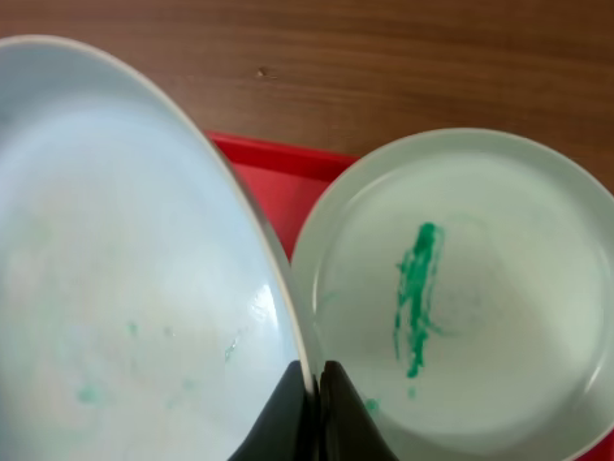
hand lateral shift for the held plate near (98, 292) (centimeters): 7 left
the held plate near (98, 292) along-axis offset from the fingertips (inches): 2
